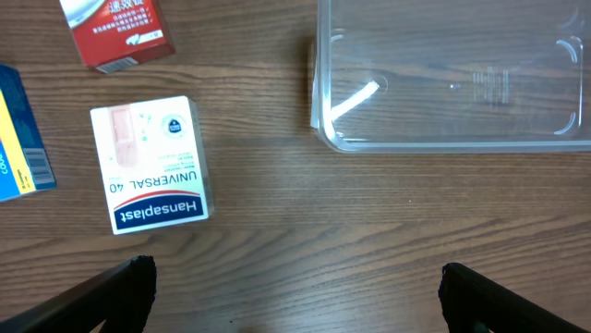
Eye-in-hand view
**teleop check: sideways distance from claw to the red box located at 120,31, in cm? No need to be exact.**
For the red box located at 120,31: 15 centimetres left.

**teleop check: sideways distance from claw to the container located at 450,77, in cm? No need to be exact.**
For the container located at 450,77: 16 centimetres right.

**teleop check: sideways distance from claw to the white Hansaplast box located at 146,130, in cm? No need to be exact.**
For the white Hansaplast box located at 146,130: 13 centimetres left.

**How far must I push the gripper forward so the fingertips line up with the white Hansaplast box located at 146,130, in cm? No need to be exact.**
Close to 17 centimetres.

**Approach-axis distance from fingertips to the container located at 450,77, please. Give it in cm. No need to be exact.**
About 25 centimetres, forward only.

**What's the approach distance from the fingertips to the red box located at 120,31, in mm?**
Approximately 205 millimetres.

